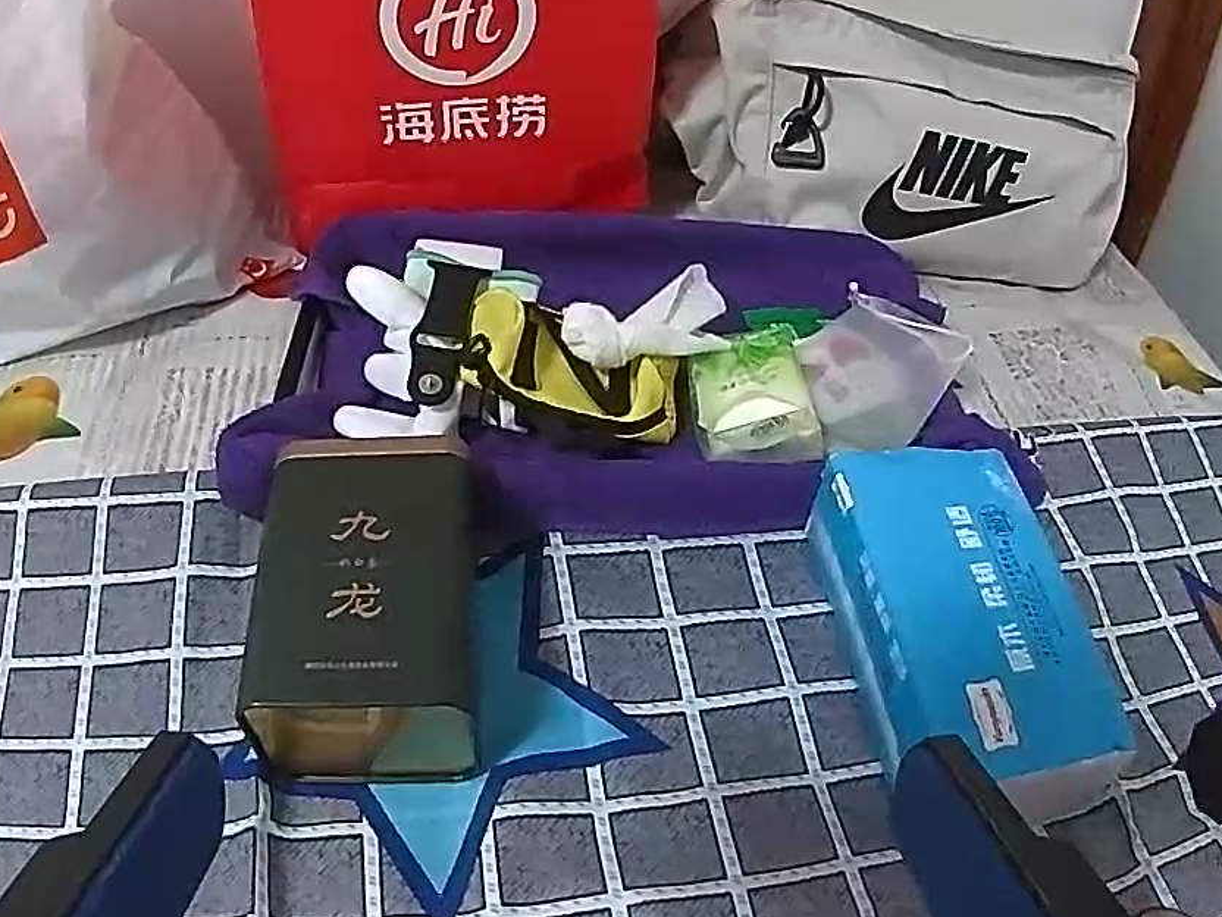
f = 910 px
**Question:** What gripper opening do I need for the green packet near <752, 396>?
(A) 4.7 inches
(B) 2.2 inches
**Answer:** (B)

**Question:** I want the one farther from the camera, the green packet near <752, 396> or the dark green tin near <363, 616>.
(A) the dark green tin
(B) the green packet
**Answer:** (B)

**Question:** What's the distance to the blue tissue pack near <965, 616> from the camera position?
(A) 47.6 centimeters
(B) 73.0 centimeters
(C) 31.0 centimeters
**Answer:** (C)

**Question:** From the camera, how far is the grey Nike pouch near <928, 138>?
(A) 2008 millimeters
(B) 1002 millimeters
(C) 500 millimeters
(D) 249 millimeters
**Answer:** (C)

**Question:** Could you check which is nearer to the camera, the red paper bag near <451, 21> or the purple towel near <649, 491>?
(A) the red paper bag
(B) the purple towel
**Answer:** (B)

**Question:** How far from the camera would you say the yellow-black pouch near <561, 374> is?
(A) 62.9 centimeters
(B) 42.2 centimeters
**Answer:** (B)

